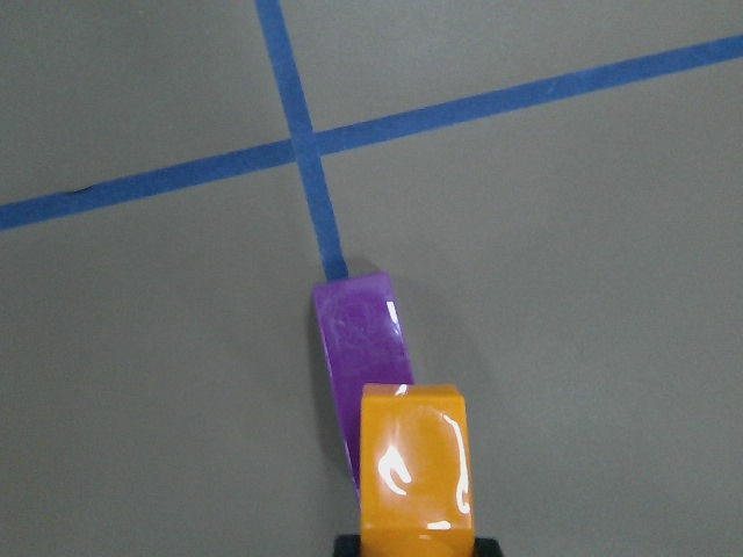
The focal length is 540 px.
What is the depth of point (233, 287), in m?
0.23
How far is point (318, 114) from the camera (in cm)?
22.8
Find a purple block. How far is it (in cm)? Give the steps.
Location: (356, 313)
Endpoints: (332, 388), (411, 371)
Size in the image = sqrt((411 - 332)^2 + (388 - 371)^2) = 81 px
Physical size: about 3.0 cm
Distance = focal length * physical size / size in the image = 540 * 3.0 / 81 = 20.0 cm
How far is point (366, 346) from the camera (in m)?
0.20
